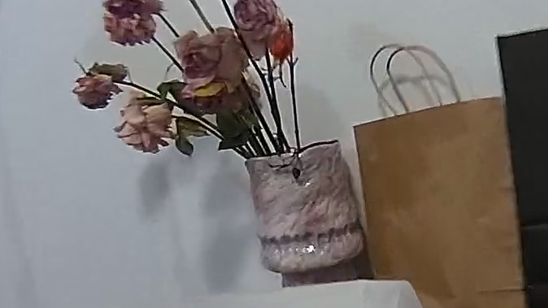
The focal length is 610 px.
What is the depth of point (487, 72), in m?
0.715
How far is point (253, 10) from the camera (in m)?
0.625
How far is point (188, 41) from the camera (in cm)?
64.3
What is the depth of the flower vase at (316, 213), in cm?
76.1
